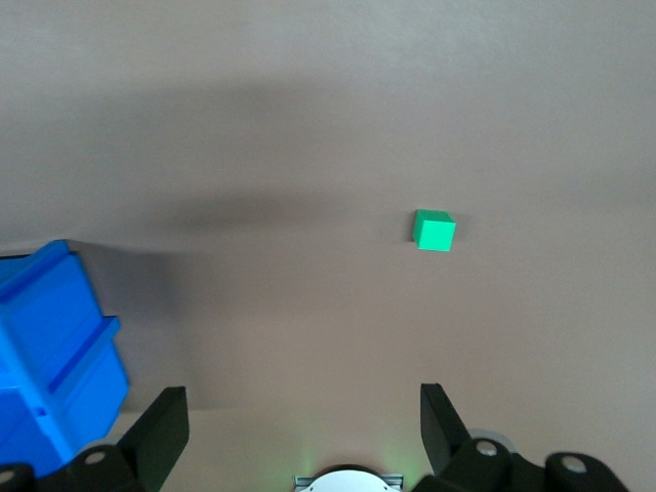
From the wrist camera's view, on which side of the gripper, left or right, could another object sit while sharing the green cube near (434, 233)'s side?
right
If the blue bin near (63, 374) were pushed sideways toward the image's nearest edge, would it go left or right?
left
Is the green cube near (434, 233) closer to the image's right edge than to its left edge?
yes
